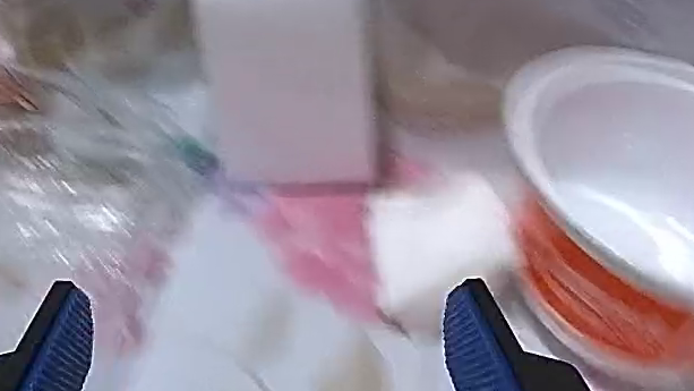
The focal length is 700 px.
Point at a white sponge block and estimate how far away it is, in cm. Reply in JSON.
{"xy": [280, 26], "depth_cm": 28.0}
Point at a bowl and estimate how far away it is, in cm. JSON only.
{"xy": [683, 226], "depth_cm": 26.9}
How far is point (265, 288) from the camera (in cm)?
26.5
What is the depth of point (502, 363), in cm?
9.1
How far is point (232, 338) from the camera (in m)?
0.24
